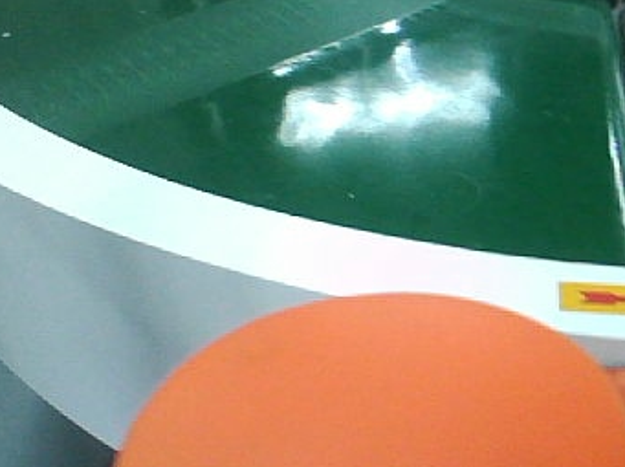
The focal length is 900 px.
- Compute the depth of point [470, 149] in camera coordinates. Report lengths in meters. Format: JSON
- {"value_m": 0.658}
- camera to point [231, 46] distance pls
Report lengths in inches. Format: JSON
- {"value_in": 32.6}
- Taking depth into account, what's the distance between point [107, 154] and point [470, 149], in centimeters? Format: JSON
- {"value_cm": 26.5}
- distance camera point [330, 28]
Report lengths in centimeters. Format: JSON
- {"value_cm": 84.8}
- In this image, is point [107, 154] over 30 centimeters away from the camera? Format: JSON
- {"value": true}
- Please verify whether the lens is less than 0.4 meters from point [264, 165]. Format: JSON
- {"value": false}
